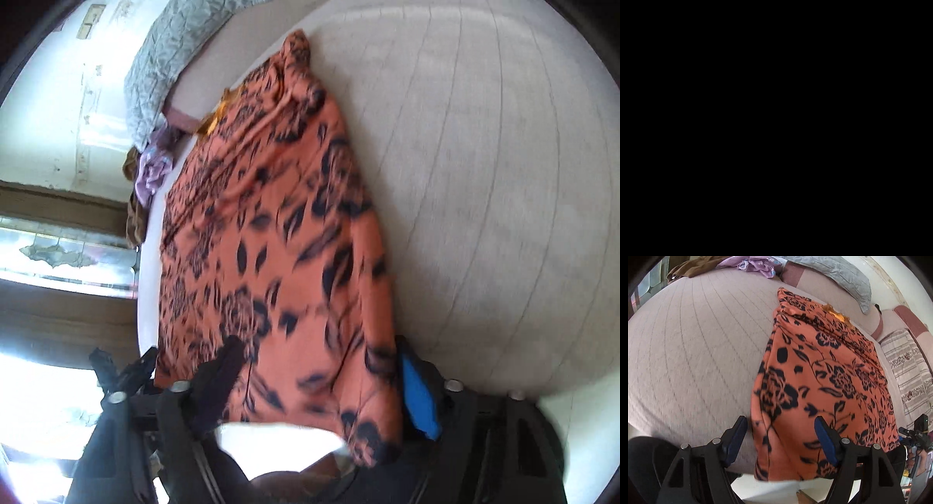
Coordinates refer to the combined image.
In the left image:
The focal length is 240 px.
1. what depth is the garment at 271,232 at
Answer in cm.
19.3 cm
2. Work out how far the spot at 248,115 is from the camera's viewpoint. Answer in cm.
26.6 cm
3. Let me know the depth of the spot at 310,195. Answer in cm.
17.1 cm
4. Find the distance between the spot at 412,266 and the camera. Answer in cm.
12.8 cm
